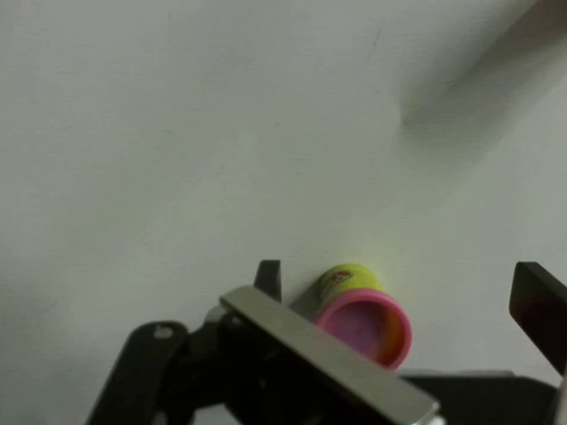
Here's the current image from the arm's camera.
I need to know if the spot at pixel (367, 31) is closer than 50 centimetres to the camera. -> Yes
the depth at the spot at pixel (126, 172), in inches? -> 10.0 inches
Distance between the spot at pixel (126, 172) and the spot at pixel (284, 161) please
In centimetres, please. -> 9.1 centimetres
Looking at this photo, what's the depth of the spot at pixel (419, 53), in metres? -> 0.228 metres
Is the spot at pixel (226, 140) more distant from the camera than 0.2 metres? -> Yes
